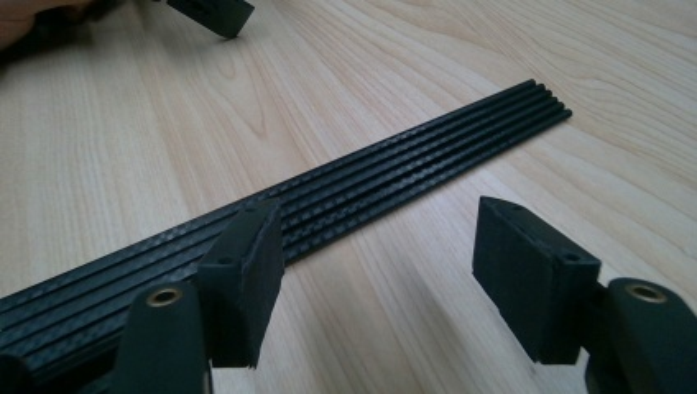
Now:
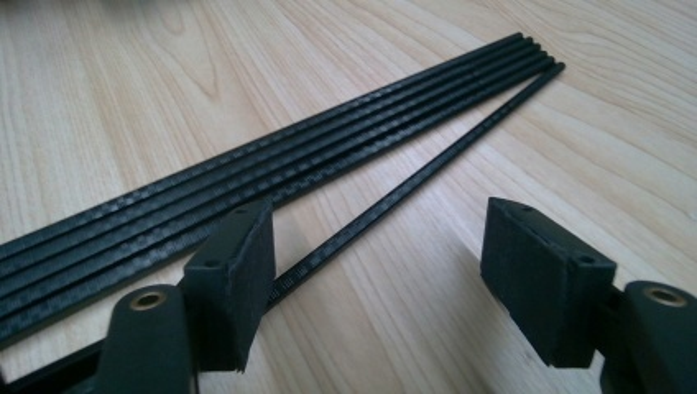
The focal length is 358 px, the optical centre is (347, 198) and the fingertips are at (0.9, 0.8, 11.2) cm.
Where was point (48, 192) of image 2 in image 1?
[128, 217]
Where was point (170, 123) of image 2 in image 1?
[225, 158]
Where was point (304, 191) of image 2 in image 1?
[342, 223]
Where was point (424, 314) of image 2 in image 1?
[443, 332]
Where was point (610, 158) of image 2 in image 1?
[613, 196]
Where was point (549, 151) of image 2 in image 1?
[556, 189]
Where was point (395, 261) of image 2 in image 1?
[418, 285]
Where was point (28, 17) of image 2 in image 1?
[107, 64]
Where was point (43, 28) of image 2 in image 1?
[119, 74]
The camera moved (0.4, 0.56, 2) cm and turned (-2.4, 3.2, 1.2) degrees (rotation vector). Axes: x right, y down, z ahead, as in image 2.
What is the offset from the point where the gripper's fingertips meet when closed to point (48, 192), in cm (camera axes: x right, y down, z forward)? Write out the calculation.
Match in image 1: (128, 217)
Lens distortion: small
Without the rotation = (128, 217) rotated by (2.4, -3.2, -1.2) degrees = (100, 207)
Parallax in x = 100 - 48 = 52 px
Pixels from centre = 100 - 347 = -247 px
Depth = (focal length × move right - pixels from centre × move ahead) / parallax = (358 × 0.4 - (-247) × 2) / 52 = (143.2 - (-494)) / 52 = 637.2 / 52 = 12.3 cm
Right of the camera = (x - centre x) × depth / focal length = (48 - 347) × 12.3 / 358 = -10.3 cm
Down from the camera = (y - centre y) × depth / focal length = (192 - 198) × 12.3 / 358 = -0.2 cm
From the fingertips = (right, down, depth) - fingertips = (-10.3, -0.2, 12.3) - (0.9, 0.8, 11.2) = (-11.2, -1.0, 1.1) cm
Between the fingers? no
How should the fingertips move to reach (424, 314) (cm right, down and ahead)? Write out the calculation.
Match in image 1: (443, 332)
Lens distortion: small
Without the rotation = (443, 332) rotated by (2.4, -3.2, -1.2) degrees = (423, 312)
Parallax in y = 312 - 314 = -2 px, too small to triangulate
Depth ≈ 9.9 cm
Right of the camera = (x - centre x) × depth / focal length = (424 - 347) × 9.9 / 358 = 2.1 cm
Down from the camera = (y - centre y) × depth / focal length = (314 - 198) × 9.9 / 358 = 3.2 cm
From the fingertips = (right, down, depth) - fingertips = (2.1, 3.2, 9.9) - (0.9, 0.8, 11.2) = (1.2, 2.4, -1.3) cm
Between the fingers? no
